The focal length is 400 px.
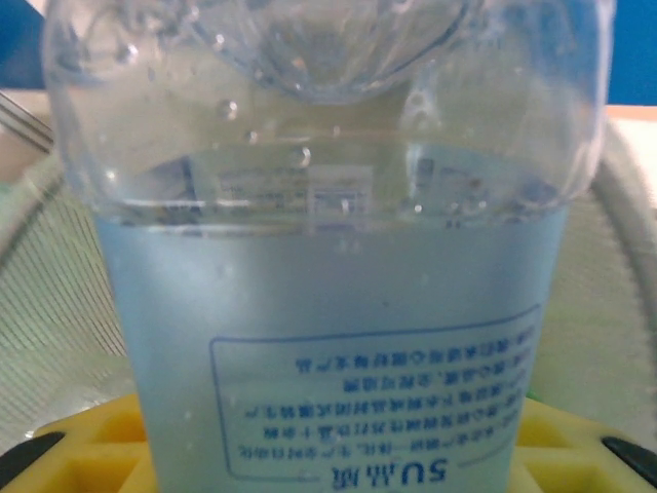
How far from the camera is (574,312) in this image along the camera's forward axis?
0.421ft

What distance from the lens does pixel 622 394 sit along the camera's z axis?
9.7cm

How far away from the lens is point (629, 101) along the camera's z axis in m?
0.265

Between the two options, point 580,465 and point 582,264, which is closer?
point 580,465

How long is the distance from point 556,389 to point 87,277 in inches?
8.61

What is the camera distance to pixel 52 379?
0.191m

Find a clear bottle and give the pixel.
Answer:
[329, 309]

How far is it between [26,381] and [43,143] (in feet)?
2.053

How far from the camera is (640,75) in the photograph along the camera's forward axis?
251 mm

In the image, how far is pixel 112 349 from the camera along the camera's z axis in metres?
0.222

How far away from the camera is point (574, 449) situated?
6.0 cm

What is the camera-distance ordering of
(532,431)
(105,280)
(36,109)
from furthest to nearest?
1. (36,109)
2. (105,280)
3. (532,431)

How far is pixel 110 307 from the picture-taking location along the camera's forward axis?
0.734 feet

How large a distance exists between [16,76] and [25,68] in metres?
0.041

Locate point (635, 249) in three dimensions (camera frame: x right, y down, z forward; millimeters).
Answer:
(81, 1, 105)

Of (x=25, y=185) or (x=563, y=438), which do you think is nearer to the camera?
(x=563, y=438)

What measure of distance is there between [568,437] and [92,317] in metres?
0.223

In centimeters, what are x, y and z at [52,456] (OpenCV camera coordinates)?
(-3.9, 3.0, 5.7)
